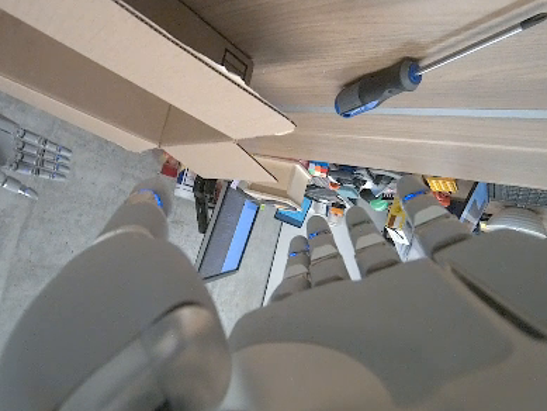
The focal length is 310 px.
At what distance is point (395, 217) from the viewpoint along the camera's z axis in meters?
0.869

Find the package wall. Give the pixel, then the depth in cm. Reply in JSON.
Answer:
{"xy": [73, 40], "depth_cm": 23.8}

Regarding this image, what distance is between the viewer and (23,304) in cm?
102.7

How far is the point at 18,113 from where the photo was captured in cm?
94.9

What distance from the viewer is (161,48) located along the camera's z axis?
0.223 m

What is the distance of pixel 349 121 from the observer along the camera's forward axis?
0.508 m

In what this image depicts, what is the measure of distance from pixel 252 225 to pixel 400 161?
1.100 metres

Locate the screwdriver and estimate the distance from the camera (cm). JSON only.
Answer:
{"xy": [432, 69], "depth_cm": 31.5}

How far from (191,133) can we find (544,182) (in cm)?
56.7

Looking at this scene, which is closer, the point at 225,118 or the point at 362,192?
the point at 225,118

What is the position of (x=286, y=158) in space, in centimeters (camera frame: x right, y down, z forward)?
(3.1, -12.4, 89.5)

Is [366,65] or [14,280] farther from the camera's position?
[14,280]

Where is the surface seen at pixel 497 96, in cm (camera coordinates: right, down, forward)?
(23.5, -10.7, 35.7)

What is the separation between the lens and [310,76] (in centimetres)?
40.8

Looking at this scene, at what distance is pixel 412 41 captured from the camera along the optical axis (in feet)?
1.003

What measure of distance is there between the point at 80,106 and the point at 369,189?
895 millimetres

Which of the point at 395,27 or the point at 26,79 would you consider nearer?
the point at 395,27

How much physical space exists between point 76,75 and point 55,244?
3.015 feet

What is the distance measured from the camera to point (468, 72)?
329 mm
